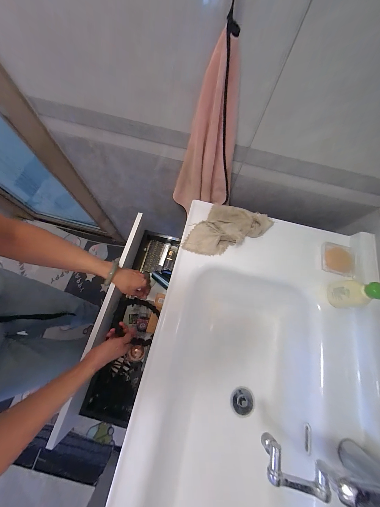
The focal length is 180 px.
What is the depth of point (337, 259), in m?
0.482
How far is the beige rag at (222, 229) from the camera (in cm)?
48.5
